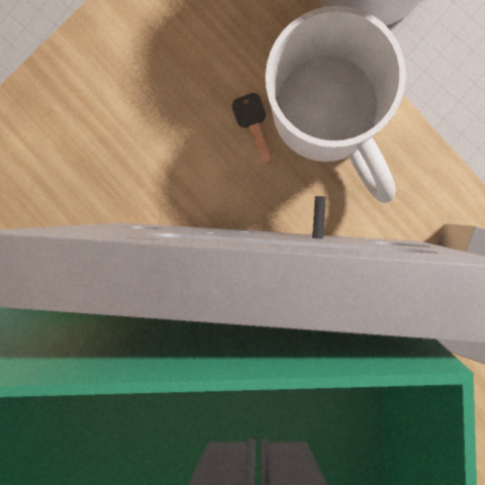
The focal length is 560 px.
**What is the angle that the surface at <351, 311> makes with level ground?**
0 deg

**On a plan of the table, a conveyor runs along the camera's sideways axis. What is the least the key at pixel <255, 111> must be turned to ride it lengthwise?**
71 deg

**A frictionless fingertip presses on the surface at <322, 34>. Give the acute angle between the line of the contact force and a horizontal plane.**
0 deg

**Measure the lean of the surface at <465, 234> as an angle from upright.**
0 deg

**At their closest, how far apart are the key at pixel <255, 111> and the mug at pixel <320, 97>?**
0.5 cm

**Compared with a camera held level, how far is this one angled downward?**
84 deg

